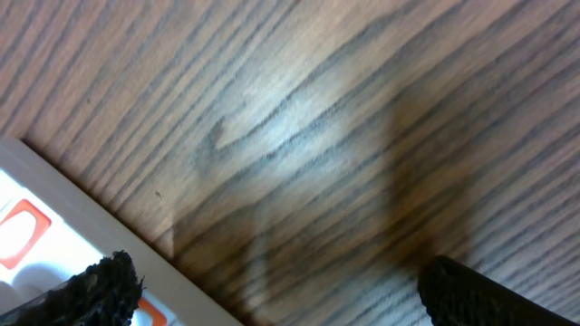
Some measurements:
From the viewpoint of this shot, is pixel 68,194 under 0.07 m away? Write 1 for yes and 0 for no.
0
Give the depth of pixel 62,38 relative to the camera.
The camera sees pixel 62,38 at a depth of 116 mm.
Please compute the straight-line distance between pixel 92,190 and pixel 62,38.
The segment joining pixel 92,190 and pixel 62,38 has a length of 62 mm.
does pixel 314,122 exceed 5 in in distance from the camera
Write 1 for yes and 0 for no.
0
